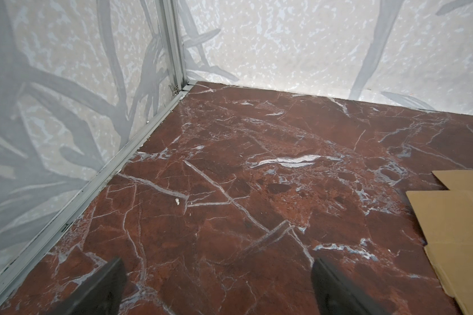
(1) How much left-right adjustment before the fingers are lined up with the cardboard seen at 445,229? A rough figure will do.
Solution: It's 219mm right.
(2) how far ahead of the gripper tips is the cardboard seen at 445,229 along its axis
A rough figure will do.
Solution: About 72mm along the axis.
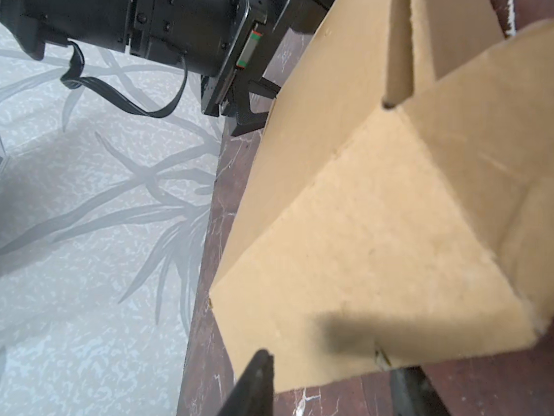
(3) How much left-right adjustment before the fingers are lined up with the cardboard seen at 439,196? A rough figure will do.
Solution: It's 23mm right.
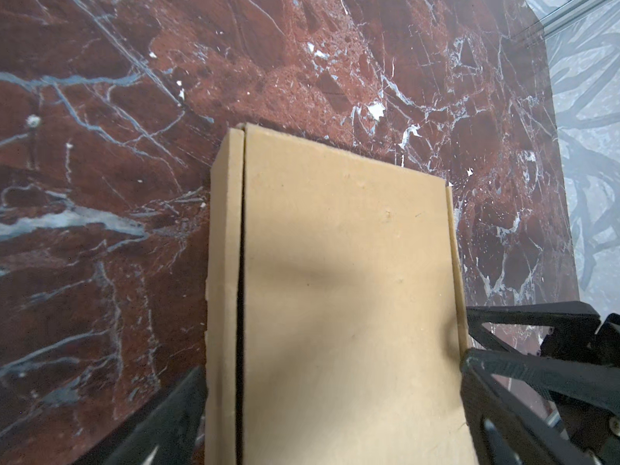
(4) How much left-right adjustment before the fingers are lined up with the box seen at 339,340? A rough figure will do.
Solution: It's 3mm right.
